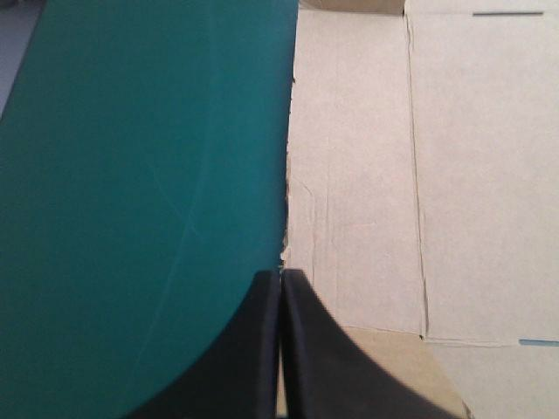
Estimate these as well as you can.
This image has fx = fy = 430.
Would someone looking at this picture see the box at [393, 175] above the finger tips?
yes
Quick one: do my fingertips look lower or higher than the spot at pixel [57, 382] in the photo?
higher
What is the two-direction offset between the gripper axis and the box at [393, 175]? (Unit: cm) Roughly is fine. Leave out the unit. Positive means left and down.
(-9, 4)
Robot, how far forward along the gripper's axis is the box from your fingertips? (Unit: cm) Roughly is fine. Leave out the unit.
22
